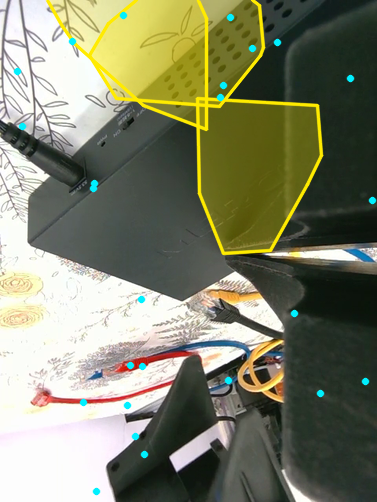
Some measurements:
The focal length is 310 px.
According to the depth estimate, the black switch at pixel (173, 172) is 4.1 inches from the camera.
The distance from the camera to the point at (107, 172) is 3.9 inches.
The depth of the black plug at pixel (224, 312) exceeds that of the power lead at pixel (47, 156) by 6.1 inches.
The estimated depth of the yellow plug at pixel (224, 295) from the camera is 9.8 inches.
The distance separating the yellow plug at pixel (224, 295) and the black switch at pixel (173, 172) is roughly 6.3 inches.
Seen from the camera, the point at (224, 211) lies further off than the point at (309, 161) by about 3.8 inches.
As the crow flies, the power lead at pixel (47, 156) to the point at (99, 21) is 1.6 inches.
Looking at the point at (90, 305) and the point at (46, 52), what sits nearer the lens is the point at (46, 52).
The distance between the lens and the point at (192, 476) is 9.6 inches.
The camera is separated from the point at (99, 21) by 3.3 inches.
